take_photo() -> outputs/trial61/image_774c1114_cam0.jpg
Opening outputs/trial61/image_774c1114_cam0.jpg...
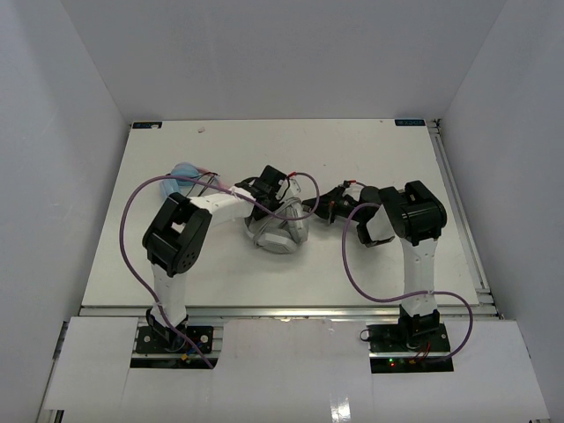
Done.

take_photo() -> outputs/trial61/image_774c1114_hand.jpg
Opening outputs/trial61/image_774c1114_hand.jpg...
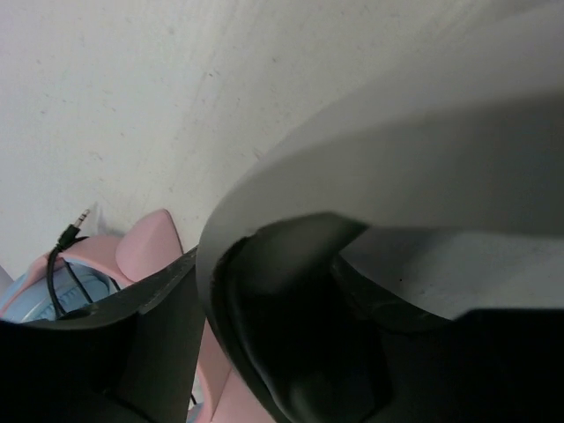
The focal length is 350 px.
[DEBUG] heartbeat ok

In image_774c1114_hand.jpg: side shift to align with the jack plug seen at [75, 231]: Left by 0.13 m
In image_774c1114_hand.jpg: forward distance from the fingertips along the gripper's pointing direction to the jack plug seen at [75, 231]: 0.06 m
